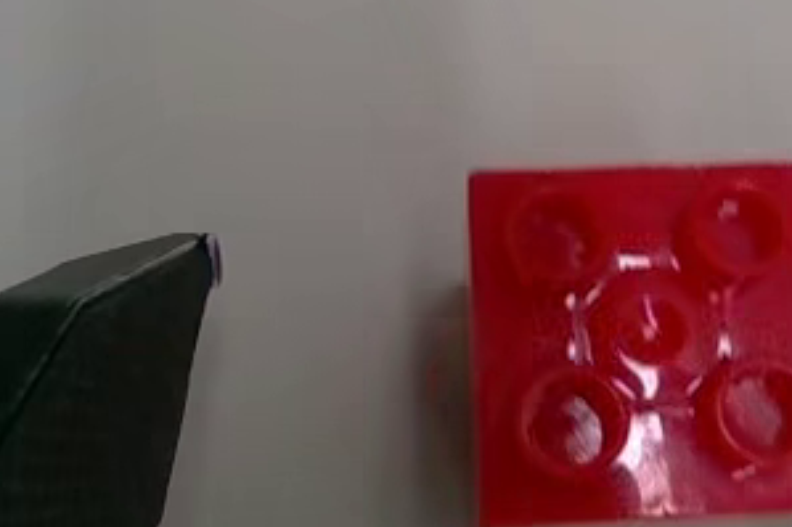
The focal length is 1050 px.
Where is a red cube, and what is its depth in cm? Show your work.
Position in the image: (658, 342)
Opposite edges: (641, 168), (665, 516)
Apparent size = sqrt((665 - 641)**2 + (516 - 168)**2) = 349 px
Actual size ~ 3.2 cm
Distance = focal length * actual size / apparent size = 1050 * 3.2 / 349 = 9.6 cm
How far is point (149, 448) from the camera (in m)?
0.08
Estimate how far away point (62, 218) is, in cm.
12.6
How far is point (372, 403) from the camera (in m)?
0.12
